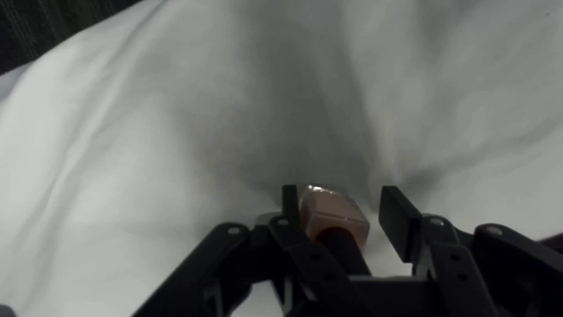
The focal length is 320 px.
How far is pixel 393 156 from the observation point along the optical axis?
0.582 feet

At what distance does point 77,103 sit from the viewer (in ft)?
0.538

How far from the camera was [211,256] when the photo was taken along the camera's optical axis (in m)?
0.103

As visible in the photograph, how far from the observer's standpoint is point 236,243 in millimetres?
110

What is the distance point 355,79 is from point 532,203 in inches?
5.01

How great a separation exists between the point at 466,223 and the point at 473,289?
12.1cm

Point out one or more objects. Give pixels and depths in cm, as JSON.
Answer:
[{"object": "slim black cap", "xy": [342, 245], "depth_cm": 12.9}]

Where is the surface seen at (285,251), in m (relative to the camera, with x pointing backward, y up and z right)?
(-0.102, -0.029, 0.001)

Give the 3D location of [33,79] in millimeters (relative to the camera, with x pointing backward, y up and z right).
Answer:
(-161, 40, -124)

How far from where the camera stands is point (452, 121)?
6.89 inches

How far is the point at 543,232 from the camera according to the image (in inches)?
7.49

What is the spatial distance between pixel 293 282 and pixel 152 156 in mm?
110

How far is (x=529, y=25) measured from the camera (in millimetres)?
166

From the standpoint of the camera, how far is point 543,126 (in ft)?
0.582

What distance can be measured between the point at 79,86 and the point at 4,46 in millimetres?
1158
